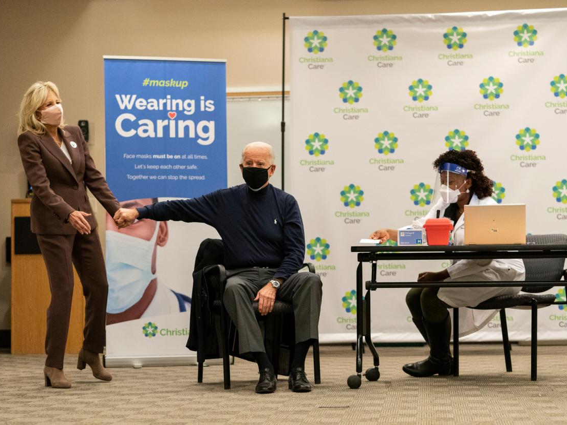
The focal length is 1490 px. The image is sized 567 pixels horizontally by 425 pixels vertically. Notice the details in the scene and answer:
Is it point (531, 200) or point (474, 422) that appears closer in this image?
point (474, 422)

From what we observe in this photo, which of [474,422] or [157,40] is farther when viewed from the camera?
[157,40]

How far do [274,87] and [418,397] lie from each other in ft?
21.3

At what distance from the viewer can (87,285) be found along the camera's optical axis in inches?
308

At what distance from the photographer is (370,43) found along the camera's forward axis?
10787 millimetres

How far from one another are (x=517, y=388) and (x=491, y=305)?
0.85m

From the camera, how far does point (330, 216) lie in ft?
35.1

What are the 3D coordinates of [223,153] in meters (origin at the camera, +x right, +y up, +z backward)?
(-0.37, 0.37, -9.27)

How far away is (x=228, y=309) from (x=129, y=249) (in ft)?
7.10

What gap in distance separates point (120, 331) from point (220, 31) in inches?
170

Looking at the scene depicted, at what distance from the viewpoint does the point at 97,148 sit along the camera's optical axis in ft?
41.4

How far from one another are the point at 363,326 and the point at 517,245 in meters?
1.25

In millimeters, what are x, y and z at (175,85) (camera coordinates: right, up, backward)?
(-662, 782, -9190)

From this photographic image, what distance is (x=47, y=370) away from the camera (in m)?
7.52

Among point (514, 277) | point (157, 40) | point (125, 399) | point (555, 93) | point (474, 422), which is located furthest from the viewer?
point (157, 40)

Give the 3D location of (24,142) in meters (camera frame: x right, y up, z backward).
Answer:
(-1.30, 0.35, -7.49)

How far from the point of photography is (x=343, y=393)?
6718 millimetres

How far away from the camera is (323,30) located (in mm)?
10702

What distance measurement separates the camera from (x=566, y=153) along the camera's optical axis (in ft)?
35.0

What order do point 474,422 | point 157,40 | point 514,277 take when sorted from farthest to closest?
point 157,40 > point 514,277 > point 474,422

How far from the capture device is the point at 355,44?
1078 centimetres

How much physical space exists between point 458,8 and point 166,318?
182 inches
